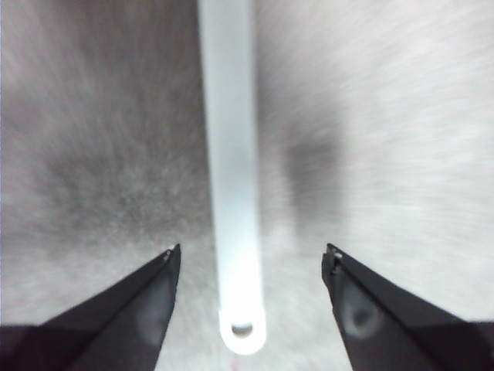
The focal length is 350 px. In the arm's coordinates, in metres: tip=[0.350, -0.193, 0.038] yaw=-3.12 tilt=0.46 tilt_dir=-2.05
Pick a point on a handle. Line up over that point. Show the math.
Handle: at (231, 178)
Going straight down, the gripper lands at: (239, 247)
Gap right in the image ~ -0.003 m
Gap up in the image ~ 0.031 m
Image right, in the arm's axes = (cos(yaw), sin(yaw)) = (cos(-3.12), sin(-3.12)) = (-1.000, -0.022)
Image up, in the arm's axes = (-sin(yaw), cos(yaw)) = (0.022, -1.000)
Move = gap right * image right + gap up * image up = -0.003 * (-1.000, -0.022) + 0.031 * (0.022, -1.000) = (0.004, -0.031) m
Target = tip + move = (0.350, -0.193) + (0.004, -0.031) = (0.354, -0.224) m
Length of the move = sqrt(0.004**2 + (-0.031)**2) = 0.031 m
Already lined up (within 0.02 m)? 0.031 >= 0.02, so no
